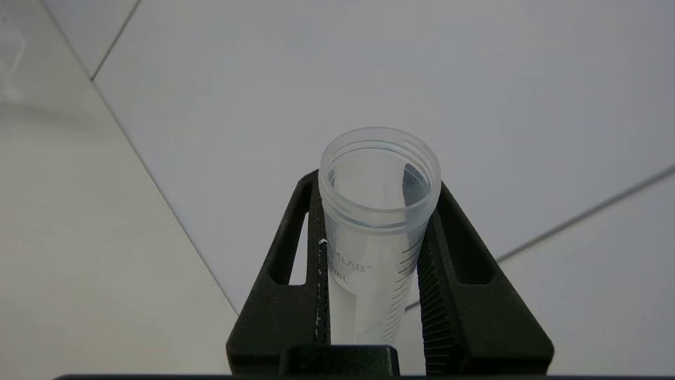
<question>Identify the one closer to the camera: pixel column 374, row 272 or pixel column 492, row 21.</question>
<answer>Pixel column 374, row 272</answer>
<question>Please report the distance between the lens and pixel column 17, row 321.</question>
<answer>About 235 millimetres</answer>
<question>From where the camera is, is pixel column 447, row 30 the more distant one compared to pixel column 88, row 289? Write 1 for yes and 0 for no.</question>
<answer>0</answer>
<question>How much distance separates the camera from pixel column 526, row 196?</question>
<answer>About 241 millimetres</answer>
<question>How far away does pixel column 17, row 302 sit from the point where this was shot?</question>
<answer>About 240 millimetres</answer>
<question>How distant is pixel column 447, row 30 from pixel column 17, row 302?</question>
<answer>About 359 millimetres</answer>
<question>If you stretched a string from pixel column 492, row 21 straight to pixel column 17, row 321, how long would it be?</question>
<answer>About 383 millimetres</answer>
